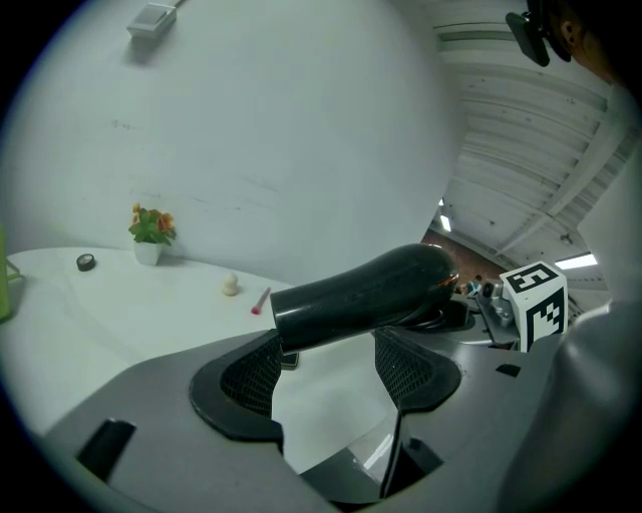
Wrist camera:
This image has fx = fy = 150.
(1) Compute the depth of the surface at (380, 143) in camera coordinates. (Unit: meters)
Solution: 0.542 m.
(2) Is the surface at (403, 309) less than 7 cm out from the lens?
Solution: No.
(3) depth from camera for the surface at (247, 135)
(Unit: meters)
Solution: 0.303 m.
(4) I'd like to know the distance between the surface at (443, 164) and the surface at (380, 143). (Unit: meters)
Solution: 0.933 m.
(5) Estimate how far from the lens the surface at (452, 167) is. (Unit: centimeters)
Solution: 112.8 cm.
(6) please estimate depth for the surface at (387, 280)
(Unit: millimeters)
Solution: 100 mm.
